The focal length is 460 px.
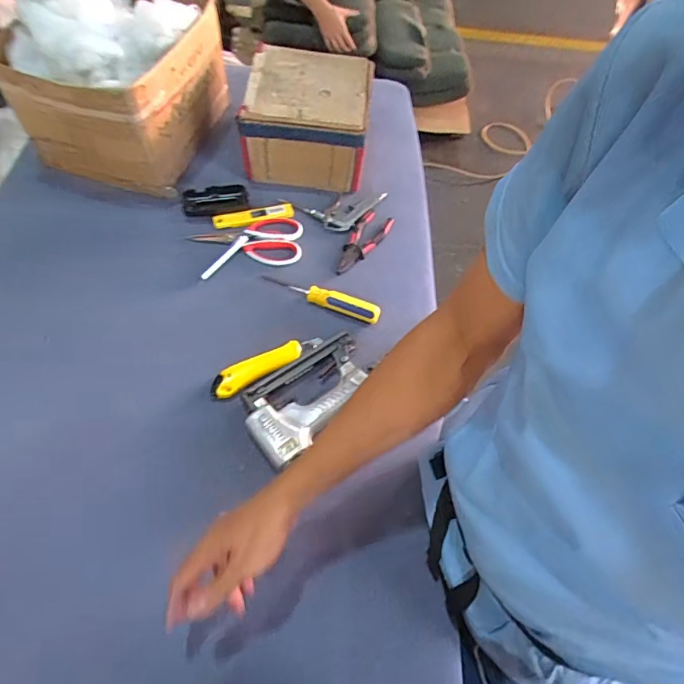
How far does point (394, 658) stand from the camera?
0.511 meters

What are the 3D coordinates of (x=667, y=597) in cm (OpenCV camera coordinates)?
(17.4, 13.7, 24.7)

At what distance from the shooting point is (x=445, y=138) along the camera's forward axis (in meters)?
1.851

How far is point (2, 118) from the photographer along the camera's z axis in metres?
1.512

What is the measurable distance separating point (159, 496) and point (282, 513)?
245 mm

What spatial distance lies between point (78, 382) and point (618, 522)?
664mm

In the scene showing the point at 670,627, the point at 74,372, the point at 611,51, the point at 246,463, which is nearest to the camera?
the point at 611,51

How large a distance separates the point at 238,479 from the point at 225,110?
0.725 meters

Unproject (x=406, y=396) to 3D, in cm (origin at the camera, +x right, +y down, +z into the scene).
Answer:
(6.0, 5.1, 43.3)

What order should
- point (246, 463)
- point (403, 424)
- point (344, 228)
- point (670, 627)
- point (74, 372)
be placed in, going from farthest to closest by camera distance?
point (344, 228) → point (74, 372) → point (246, 463) → point (403, 424) → point (670, 627)

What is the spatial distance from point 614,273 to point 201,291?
1.988 ft

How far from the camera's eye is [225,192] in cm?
81.1

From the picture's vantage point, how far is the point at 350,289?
722 millimetres

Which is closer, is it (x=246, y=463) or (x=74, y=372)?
(x=246, y=463)

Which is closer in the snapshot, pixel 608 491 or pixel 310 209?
pixel 608 491

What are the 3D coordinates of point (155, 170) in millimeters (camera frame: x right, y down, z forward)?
(-319, -294, 788)

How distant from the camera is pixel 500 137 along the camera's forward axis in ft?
6.512

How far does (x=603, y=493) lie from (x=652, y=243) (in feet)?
0.473

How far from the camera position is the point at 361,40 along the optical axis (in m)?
1.584

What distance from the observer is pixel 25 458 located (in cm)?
59.8

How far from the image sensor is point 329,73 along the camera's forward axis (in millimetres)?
795

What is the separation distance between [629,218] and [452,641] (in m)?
0.501

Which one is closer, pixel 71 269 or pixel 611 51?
pixel 611 51
